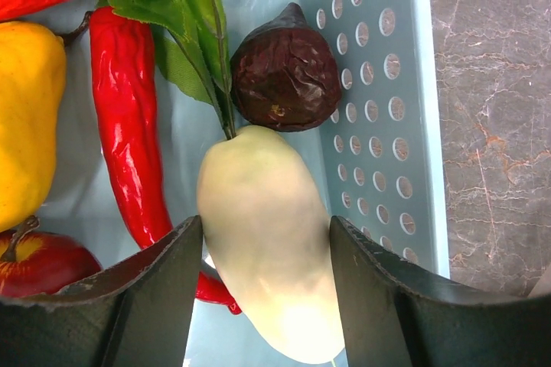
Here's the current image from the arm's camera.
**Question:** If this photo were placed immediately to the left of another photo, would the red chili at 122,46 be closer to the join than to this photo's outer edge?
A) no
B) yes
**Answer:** A)

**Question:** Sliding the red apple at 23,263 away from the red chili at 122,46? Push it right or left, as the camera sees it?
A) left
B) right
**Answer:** A)

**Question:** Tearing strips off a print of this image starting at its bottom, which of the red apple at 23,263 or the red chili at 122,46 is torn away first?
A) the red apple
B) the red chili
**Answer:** A)

